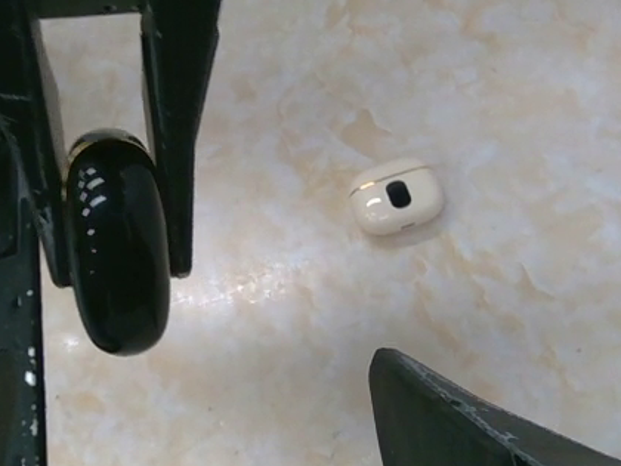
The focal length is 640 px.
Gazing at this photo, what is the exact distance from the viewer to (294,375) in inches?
14.90

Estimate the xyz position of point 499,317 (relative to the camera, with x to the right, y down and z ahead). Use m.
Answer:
(0.105, 0.049, 0.382)

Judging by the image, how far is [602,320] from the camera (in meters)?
0.375

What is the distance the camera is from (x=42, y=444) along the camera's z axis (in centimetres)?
37.5

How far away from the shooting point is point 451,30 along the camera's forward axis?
485mm

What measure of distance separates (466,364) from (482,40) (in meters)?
0.234

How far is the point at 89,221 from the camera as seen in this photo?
0.439 ft

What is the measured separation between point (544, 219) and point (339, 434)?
177mm

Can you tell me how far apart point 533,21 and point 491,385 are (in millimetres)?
261

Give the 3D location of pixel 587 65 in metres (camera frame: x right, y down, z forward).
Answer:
(0.177, -0.107, 0.455)

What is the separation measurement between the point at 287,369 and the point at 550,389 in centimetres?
14.3

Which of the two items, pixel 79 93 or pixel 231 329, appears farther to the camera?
pixel 79 93

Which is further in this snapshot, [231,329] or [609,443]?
[231,329]

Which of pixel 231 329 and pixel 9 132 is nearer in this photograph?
pixel 9 132

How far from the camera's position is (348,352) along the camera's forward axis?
382 mm

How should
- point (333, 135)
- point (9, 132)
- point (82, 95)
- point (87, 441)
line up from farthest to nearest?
point (82, 95), point (333, 135), point (87, 441), point (9, 132)

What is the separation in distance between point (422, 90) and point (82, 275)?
0.367 metres

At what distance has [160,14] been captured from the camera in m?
0.132

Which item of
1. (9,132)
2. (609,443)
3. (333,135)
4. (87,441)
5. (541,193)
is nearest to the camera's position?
(9,132)

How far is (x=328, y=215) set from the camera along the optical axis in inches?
16.81

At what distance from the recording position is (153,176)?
0.142 m

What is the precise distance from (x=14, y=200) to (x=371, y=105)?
27.1 cm

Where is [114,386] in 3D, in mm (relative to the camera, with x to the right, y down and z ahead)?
(-124, 98, 387)
